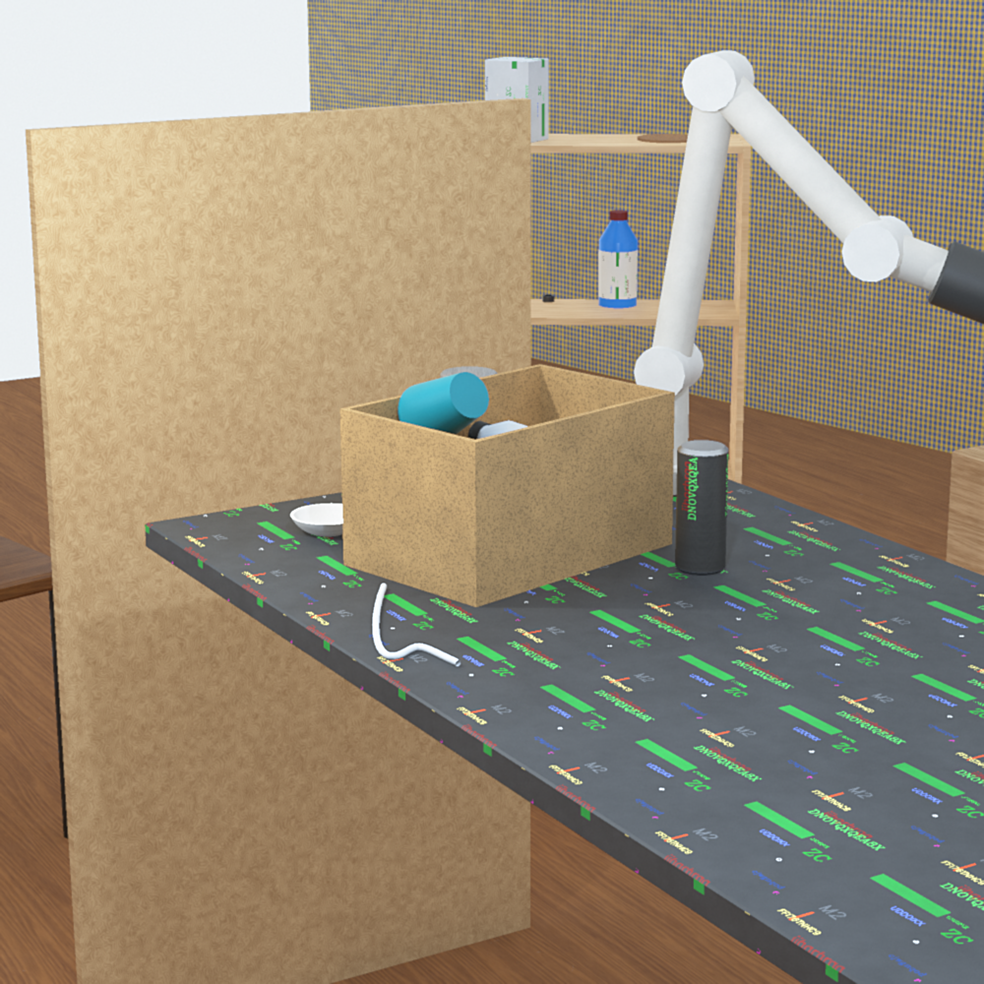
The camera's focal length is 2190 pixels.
Order the bowl at <320, 519> and the spot at pixel <77, 901> by distance to the camera: which is closest?
[A] the bowl at <320, 519>
[B] the spot at pixel <77, 901>
A
Depth estimate for the spot at pixel <97, 347>, please.
[A] 1.39 m
[B] 2.70 m
B
depth of the cup at <445, 402>
[A] 2.26 m
[B] 1.31 m
[C] 0.75 m
A
How far away from the viewer does the can at <702, 507> sit?
[A] 5.23 m
[B] 2.25 m
[C] 3.44 m
B
Which of the two, the spot at pixel <675, 565> or the spot at pixel <254, 121>, is further from the camera?
[A] the spot at pixel <675, 565>
[B] the spot at pixel <254, 121>
B
Is the spot at pixel <676, 86> nearer the camera than the spot at pixel <868, 270> is?
[A] No
[B] Yes
A
